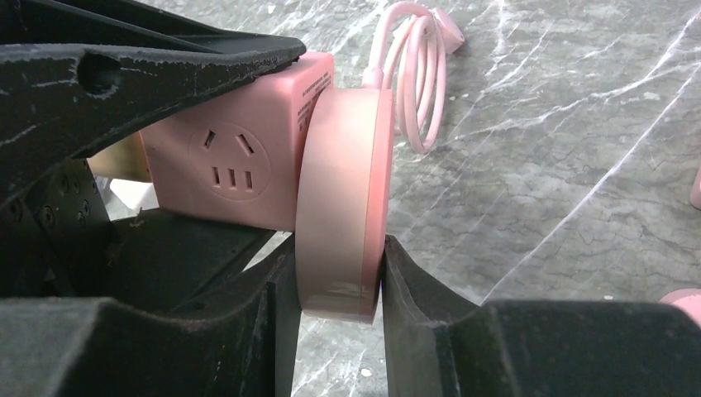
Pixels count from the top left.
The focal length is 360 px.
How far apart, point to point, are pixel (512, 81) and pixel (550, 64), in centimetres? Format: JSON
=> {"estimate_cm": 2.8}
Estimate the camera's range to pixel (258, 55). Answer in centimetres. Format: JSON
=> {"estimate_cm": 11.0}
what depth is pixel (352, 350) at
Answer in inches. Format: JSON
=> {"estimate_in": 11.0}
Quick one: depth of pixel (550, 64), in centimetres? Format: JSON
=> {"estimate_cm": 26.9}
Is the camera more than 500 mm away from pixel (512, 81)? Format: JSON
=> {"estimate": false}
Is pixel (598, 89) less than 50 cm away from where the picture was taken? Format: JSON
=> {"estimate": true}
